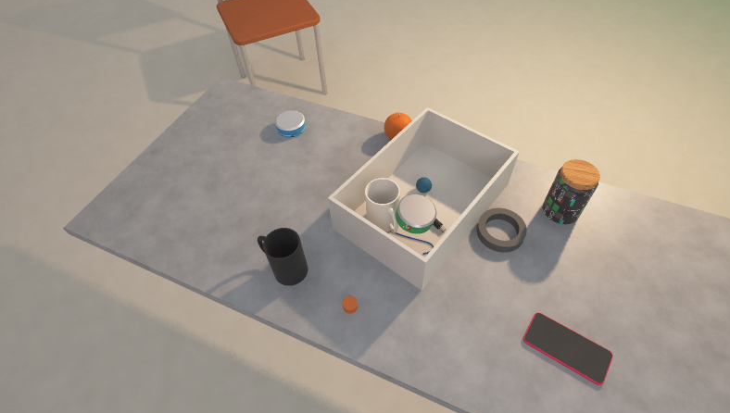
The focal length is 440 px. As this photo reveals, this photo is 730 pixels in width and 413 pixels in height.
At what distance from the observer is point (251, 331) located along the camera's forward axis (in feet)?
5.411

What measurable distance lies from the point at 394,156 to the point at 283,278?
1.336ft

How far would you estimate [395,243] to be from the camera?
0.879m

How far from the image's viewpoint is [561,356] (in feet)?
2.757

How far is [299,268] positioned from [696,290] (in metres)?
0.837

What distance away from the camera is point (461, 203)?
107.8 centimetres

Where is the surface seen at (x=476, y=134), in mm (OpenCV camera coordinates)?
(272, -175, 1060)

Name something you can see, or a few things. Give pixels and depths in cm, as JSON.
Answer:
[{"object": "cylinder", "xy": [349, 305], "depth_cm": 90.5}, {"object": "phone", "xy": [569, 348], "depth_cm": 84.8}, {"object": "can", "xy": [415, 214], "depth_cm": 91.8}]

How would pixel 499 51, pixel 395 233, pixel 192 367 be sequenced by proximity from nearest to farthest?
pixel 395 233, pixel 192 367, pixel 499 51

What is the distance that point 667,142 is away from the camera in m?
2.167

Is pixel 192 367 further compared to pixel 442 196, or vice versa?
pixel 192 367

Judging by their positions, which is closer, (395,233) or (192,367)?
(395,233)

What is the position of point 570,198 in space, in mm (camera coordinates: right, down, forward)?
(450, -17, 955)

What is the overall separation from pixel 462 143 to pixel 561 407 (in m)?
0.624

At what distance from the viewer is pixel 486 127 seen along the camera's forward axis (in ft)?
7.473

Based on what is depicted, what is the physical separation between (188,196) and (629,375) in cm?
105.8

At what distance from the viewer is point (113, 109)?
97.46 inches

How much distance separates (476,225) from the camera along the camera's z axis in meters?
1.040
